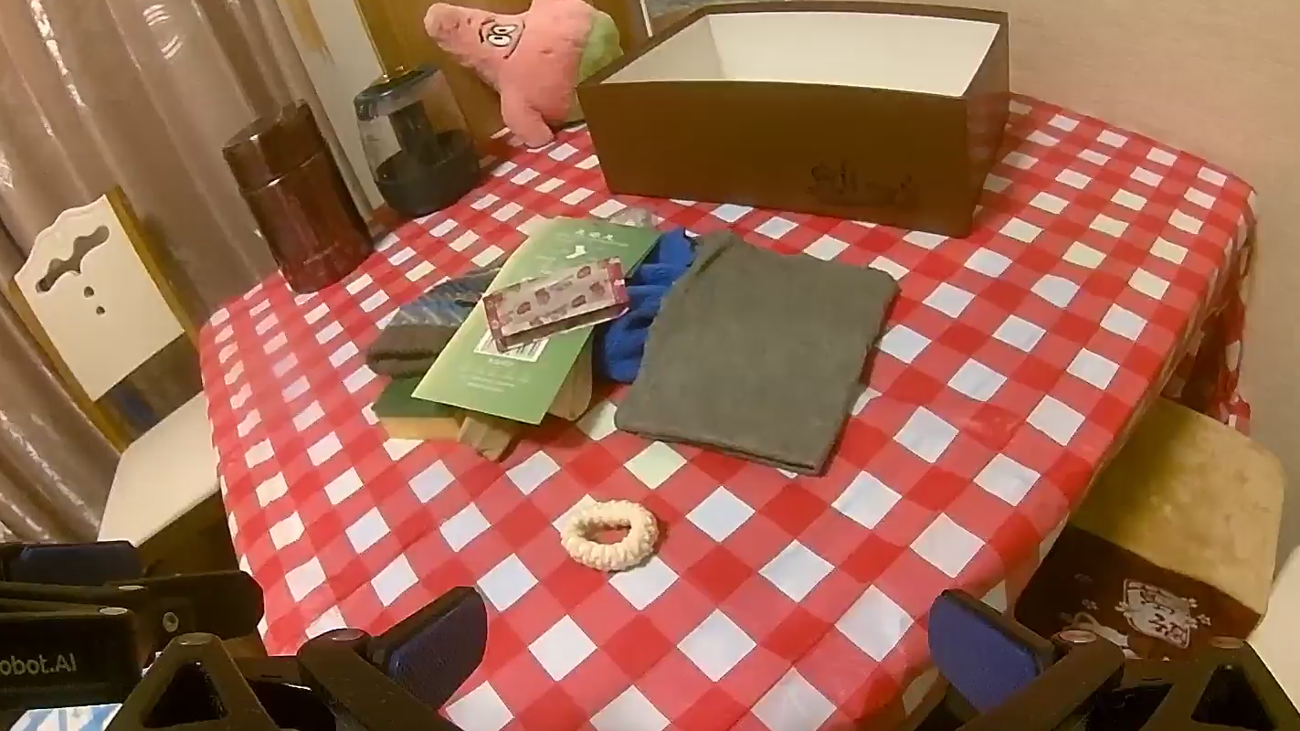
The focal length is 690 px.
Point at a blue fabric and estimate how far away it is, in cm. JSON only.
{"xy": [619, 341], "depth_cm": 43.6}
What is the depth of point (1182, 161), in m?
0.506
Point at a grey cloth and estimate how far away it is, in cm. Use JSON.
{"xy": [756, 349], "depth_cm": 41.9}
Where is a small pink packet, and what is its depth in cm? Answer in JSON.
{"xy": [579, 295], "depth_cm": 41.6}
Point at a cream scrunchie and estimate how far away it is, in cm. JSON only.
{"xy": [625, 514], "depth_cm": 35.8}
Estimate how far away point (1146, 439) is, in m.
0.551
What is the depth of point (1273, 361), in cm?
55.5
